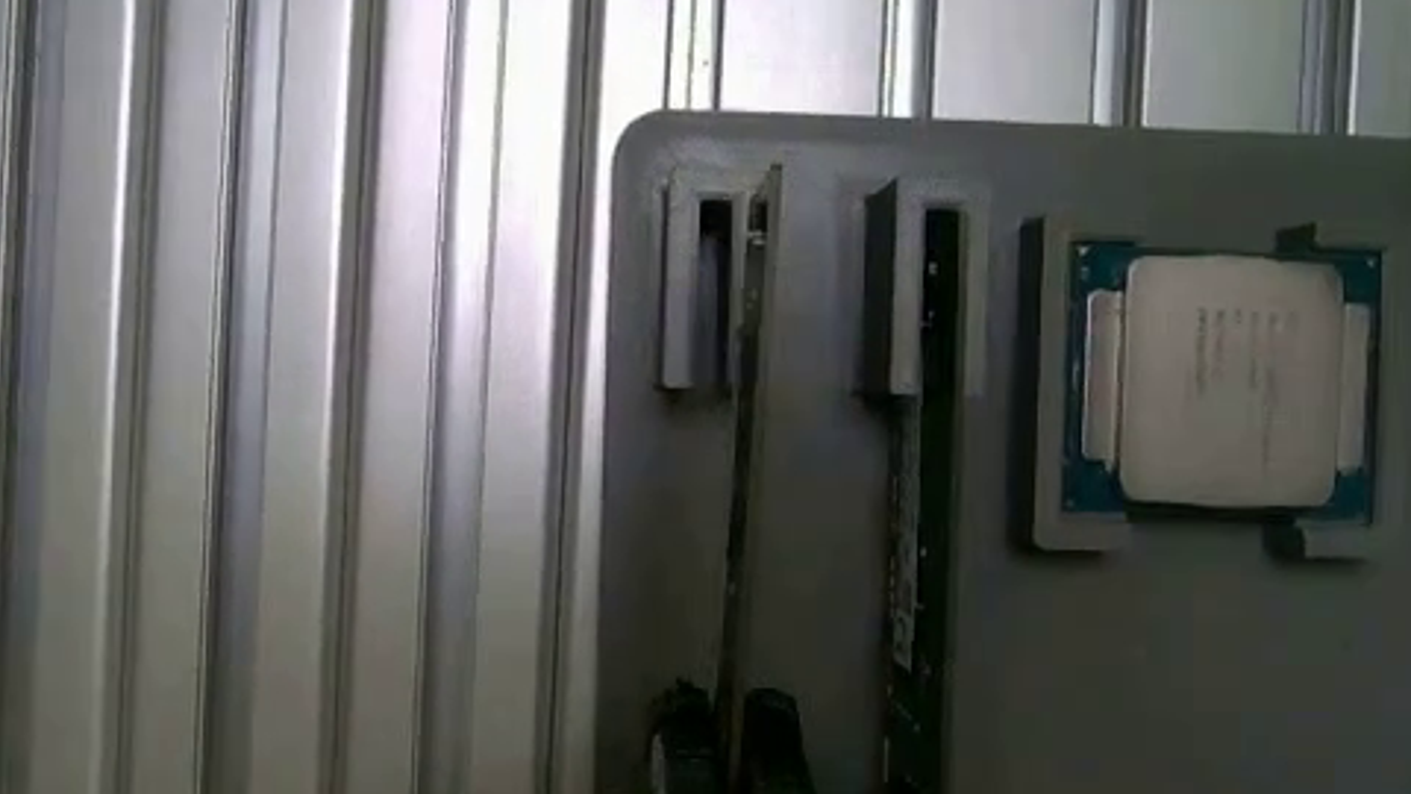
The real width of the square silver processor chip at [1227, 360] is roughly 3.7 centimetres.
From the viewpoint of this photo, the square silver processor chip at [1227, 360] is 18.6 centimetres away.
